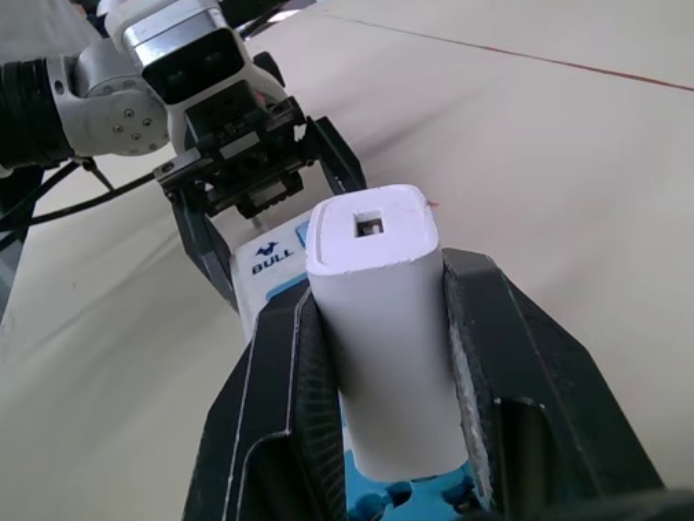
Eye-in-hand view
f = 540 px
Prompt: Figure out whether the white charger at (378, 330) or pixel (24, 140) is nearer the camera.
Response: white charger at (378, 330)

